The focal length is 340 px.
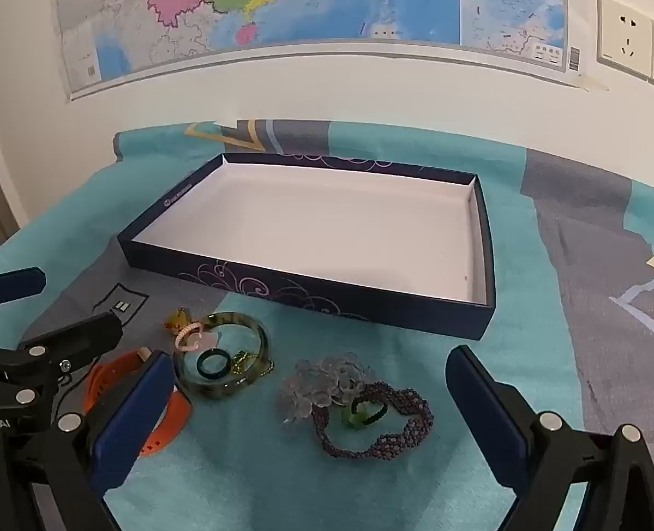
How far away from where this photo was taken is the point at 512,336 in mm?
195

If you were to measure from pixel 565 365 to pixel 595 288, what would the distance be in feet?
0.317

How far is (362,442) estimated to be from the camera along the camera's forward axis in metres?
0.153

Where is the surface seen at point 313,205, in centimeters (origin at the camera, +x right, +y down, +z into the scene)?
(-1.3, -5.8, 32.4)

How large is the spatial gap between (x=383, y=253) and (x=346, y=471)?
0.170 m

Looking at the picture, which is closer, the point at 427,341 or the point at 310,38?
the point at 427,341

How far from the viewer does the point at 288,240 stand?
284 millimetres

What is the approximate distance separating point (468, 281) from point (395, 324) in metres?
0.074

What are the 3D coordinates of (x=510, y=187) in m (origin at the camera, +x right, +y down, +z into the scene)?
(0.229, -0.094, 0.362)

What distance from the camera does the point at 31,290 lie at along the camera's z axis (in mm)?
157

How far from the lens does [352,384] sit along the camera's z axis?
0.174 meters

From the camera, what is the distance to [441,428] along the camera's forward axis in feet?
0.505

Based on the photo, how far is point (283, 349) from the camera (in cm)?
20.0

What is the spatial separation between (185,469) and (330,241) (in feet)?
0.670

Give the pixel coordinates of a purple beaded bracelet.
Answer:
(378,420)

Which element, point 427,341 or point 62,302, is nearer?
point 427,341

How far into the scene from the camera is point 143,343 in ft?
0.666

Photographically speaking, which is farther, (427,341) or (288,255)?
(288,255)
